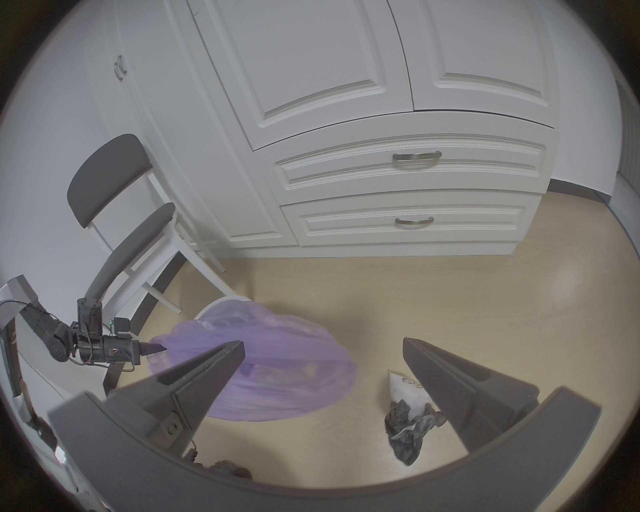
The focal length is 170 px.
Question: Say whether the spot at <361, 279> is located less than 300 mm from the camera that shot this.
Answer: no

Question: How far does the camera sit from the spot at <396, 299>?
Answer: 483 mm

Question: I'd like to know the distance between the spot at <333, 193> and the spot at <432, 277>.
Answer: 401 mm

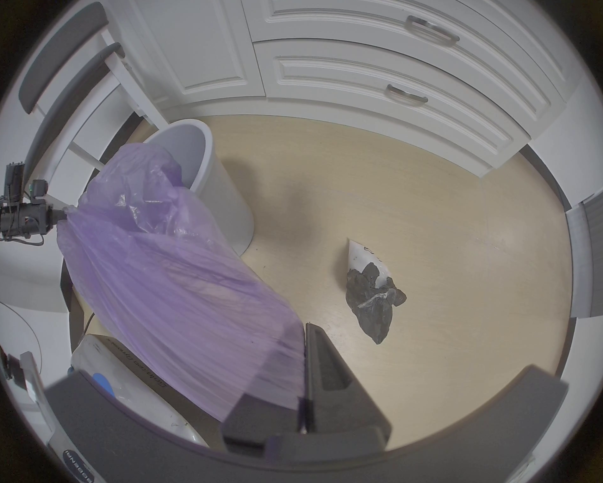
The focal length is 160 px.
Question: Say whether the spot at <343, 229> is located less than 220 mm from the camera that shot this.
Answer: no

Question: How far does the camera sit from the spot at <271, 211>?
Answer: 400 mm

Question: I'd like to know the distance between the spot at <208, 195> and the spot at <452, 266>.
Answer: 547 mm

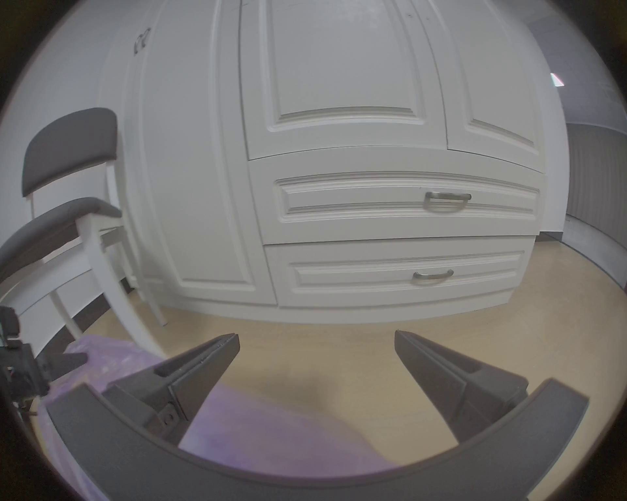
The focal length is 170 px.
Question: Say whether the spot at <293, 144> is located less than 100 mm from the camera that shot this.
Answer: no

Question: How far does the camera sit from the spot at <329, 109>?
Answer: 251 mm

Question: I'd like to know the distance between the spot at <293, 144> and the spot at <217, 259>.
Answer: 335 mm

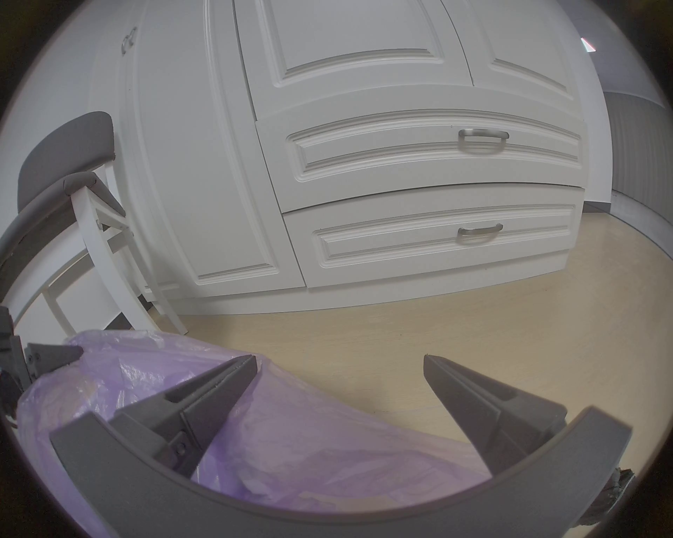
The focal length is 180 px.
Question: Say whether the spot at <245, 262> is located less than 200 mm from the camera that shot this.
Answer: no

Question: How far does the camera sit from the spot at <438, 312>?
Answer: 378 mm

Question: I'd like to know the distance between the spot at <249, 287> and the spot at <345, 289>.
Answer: 251 mm

